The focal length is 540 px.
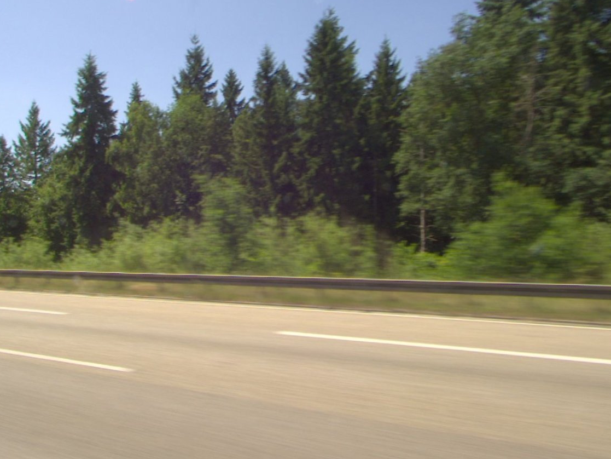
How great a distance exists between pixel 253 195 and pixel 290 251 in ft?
86.3

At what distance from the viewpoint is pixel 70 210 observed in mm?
62686

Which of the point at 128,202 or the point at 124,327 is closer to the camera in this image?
the point at 124,327

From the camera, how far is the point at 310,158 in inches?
1897

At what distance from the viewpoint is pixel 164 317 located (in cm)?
1209

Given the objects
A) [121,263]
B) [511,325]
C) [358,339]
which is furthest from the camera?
[121,263]

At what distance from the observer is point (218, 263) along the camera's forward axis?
72.4ft

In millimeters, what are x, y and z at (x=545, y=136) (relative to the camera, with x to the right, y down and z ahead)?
(15031, -5664, 36413)

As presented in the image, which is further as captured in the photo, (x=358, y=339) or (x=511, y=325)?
(x=511, y=325)

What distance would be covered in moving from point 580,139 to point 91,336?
35.9 m

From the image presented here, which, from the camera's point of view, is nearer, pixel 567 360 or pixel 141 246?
pixel 567 360

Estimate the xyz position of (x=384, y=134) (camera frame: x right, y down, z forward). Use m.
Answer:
(8.26, -9.84, 59.70)

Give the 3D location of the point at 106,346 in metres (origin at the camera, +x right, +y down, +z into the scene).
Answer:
(-3.20, 1.81, 8.27)

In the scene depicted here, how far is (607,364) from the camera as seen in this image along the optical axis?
784 cm

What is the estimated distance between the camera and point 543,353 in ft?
27.9

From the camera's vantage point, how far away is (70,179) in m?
61.2

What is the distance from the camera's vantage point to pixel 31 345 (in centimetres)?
812

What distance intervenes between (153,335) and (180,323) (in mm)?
1626

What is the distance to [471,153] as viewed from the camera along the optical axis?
4175 centimetres

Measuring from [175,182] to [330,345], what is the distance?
5298 cm

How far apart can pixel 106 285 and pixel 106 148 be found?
49711mm

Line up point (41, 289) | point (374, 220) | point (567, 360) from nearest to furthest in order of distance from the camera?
point (567, 360) < point (41, 289) < point (374, 220)

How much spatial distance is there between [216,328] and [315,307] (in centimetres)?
471
